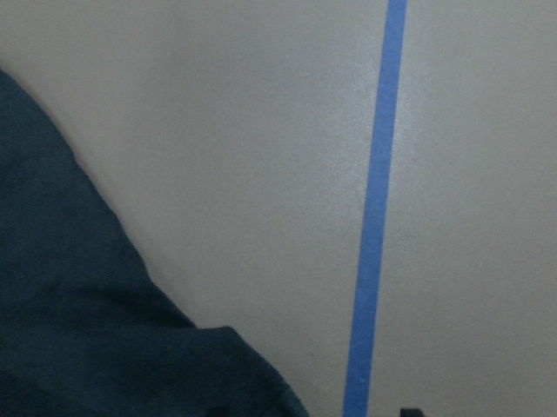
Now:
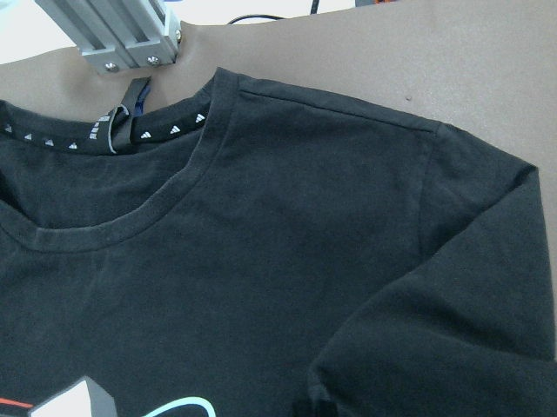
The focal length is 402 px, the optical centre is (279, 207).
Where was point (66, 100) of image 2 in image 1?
out of view
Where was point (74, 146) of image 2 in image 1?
out of view
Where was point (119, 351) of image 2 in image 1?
out of view
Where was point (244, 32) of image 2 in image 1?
out of view
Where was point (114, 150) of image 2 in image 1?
out of view
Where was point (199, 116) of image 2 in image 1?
out of view
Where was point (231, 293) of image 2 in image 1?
out of view
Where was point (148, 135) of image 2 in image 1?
out of view
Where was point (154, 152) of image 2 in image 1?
out of view
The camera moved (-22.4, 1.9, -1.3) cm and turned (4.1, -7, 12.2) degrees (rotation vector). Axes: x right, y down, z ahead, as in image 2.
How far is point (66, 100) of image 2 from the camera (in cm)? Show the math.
In image 1: out of view, so can't triangulate
Estimated depth ≈ 30.0 cm
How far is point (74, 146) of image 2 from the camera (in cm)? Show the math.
In image 1: out of view, so can't triangulate
Estimated depth ≈ 28.6 cm
